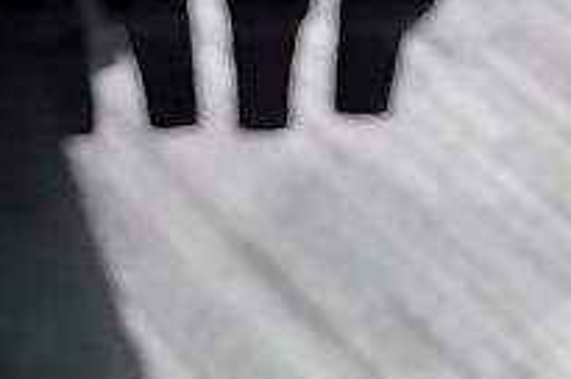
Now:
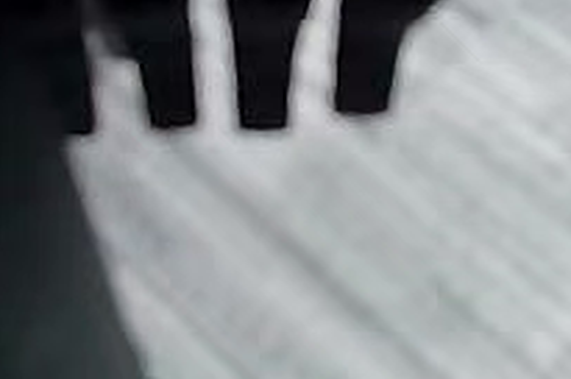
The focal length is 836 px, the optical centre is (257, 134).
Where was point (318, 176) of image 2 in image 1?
[287, 191]
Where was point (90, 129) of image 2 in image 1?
on the gripper
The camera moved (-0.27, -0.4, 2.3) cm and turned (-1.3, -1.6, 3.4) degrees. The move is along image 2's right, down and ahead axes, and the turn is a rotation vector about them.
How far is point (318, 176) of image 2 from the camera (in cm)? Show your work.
Match in image 1: (287, 191)
Lens distortion: small
Corrected for the turn = (287, 191) rotated by (1.3, 1.6, -3.4) degrees = (313, 169)
Parallax in y = 169 - 176 = -7 px, too small to triangulate
Estimated depth ~ 58.6 cm
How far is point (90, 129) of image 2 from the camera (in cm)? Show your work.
Match in image 1: it moves with the camera, so can't triangulate
Estimated depth ~ 9.2 cm
